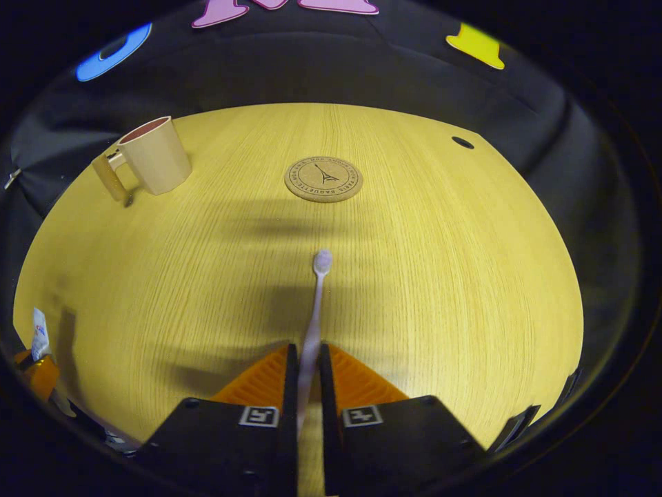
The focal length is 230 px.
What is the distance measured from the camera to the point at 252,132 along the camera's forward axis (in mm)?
325

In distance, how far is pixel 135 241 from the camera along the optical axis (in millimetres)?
181

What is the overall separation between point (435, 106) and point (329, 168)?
0.44 m

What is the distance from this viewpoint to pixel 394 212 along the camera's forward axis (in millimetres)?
232

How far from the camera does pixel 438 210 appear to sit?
24.2 cm

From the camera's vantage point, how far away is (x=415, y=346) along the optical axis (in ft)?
0.50

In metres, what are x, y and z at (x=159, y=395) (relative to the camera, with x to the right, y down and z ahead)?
(-0.135, 0.139, 0.100)

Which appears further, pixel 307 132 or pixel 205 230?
pixel 307 132

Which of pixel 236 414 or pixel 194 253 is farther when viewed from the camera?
pixel 194 253

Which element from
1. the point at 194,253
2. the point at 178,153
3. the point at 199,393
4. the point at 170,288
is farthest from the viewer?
the point at 178,153

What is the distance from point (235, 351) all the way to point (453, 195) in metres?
0.32

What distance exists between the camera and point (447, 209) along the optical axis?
0.809ft

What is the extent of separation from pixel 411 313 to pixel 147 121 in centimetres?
81.7

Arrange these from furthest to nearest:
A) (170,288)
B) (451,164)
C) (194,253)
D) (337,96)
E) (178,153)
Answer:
(337,96) > (451,164) > (178,153) > (194,253) > (170,288)

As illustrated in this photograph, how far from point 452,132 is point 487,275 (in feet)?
1.45

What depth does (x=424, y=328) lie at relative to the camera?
0.16 metres

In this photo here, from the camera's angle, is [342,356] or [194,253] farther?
[194,253]

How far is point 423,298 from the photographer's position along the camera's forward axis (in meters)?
0.18

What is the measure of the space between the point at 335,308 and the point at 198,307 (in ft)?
0.37

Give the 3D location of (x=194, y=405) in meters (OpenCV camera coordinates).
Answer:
(-0.051, 0.071, 0.054)

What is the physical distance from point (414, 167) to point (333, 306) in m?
0.25

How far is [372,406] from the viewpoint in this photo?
2.60 inches

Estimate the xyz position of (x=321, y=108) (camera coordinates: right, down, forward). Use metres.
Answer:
(-0.008, -0.359, 0.412)
